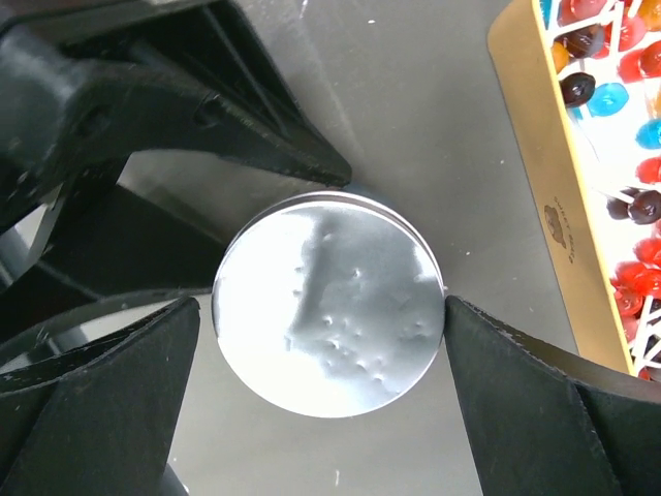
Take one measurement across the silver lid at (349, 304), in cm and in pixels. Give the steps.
True size: about 8.1 cm
Edges: (212, 304), (443, 304)
Apparent size = 443 - 212 = 231 px
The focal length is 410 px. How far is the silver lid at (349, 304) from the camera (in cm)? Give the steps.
Depth = focal length * true size / apparent size = 410 * 8.1 / 231 = 14.4 cm
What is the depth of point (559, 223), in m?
0.17
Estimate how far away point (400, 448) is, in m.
0.23
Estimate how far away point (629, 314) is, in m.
0.18
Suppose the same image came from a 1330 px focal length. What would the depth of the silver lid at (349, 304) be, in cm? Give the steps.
Depth = focal length * true size / apparent size = 1330 * 8.1 / 231 = 46.6 cm
